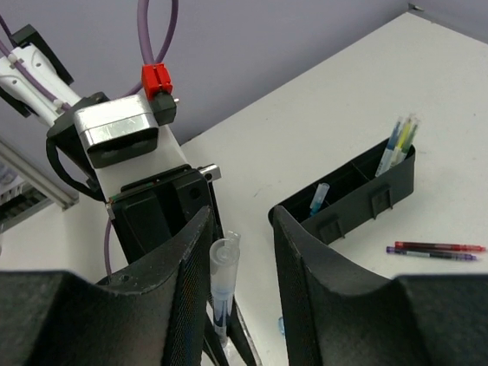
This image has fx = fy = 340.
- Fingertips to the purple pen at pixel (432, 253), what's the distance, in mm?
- About 444 millimetres from the purple pen at pixel (432, 253).
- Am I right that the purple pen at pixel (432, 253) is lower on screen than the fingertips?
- Yes.
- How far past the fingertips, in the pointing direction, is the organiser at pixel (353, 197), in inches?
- Still 7.7 inches.
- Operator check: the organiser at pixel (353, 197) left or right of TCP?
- The organiser at pixel (353, 197)? right.
